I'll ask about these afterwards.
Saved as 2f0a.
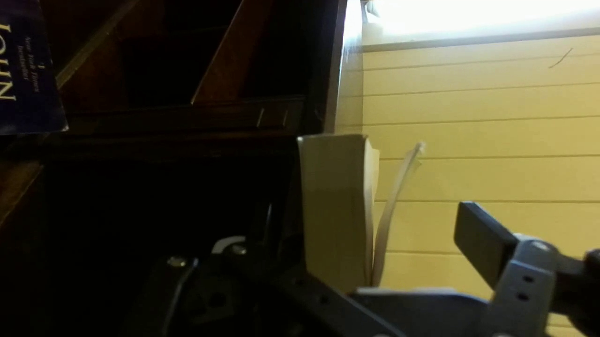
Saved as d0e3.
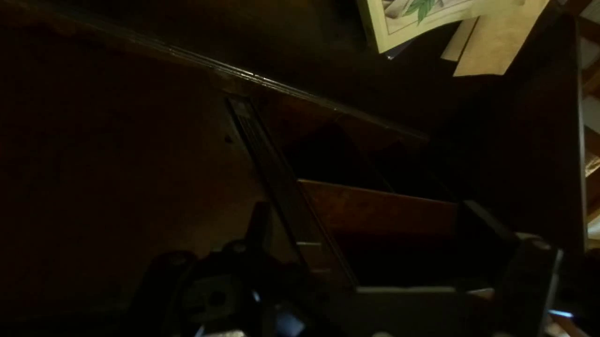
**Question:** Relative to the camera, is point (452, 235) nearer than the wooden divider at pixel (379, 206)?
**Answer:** No.

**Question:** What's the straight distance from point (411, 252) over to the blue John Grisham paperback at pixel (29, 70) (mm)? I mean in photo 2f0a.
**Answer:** 458

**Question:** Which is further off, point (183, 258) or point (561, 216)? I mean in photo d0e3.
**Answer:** point (561, 216)

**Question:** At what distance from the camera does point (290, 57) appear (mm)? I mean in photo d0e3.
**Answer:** 345

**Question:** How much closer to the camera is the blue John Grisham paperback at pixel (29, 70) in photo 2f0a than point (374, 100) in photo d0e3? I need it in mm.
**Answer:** 174

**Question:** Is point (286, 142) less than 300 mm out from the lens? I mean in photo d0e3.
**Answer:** No.

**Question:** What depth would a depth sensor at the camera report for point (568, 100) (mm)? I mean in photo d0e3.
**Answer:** 431

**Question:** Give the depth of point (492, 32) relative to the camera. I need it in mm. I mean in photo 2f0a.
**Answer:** 741

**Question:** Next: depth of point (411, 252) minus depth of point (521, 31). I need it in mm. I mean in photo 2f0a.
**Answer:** -249

